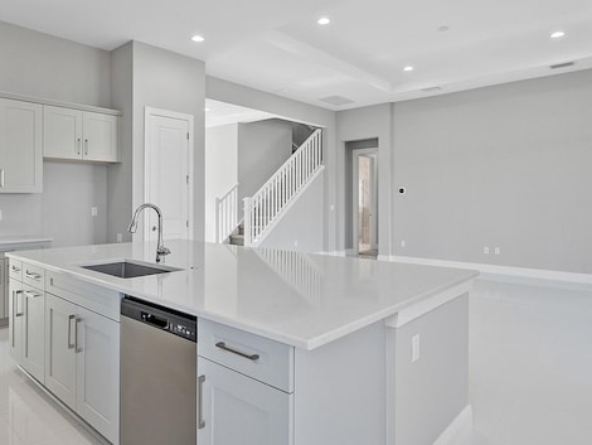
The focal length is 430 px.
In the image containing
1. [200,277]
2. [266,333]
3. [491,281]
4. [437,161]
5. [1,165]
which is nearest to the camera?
[266,333]

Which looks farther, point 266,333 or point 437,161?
point 437,161

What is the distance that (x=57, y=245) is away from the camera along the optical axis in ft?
16.2

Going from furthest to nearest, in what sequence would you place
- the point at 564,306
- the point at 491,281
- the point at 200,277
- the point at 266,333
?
the point at 491,281
the point at 564,306
the point at 200,277
the point at 266,333

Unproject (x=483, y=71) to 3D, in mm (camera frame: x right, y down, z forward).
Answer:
(2983, -2445, 7056)

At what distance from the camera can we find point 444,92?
8.08m

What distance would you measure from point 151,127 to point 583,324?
17.4ft

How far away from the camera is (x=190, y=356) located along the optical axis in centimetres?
163

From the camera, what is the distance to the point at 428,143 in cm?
853

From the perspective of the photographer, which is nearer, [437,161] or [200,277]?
[200,277]

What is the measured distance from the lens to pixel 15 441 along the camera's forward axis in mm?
2209

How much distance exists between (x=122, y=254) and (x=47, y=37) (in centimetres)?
344

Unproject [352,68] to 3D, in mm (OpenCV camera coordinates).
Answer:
(863, -2420, 6688)

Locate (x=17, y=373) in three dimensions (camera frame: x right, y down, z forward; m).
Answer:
(-2.09, 1.13, 3.06)

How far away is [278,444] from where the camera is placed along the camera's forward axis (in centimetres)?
137

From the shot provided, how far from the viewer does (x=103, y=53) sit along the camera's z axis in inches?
207

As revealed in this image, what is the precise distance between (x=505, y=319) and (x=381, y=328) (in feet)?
11.9

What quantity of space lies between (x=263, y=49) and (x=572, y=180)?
526 cm

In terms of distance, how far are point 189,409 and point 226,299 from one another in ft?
1.43

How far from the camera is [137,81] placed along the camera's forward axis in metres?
5.02

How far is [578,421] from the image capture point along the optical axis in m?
2.73

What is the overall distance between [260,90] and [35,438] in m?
6.49

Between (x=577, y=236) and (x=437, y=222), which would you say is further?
(x=437, y=222)
